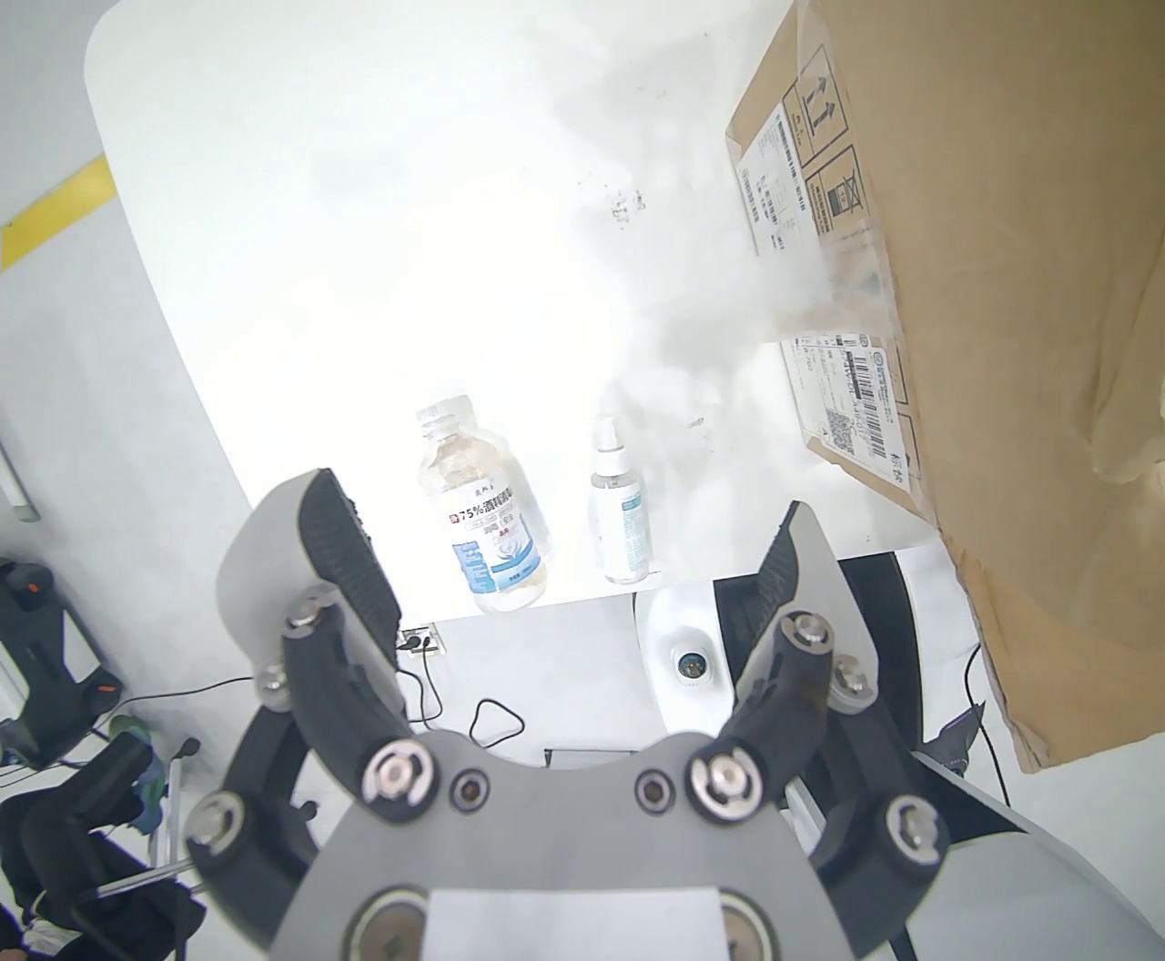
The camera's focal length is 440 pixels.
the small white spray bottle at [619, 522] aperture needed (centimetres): 3.8
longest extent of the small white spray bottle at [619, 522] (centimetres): 13.9
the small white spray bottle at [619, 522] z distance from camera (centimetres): 34.8
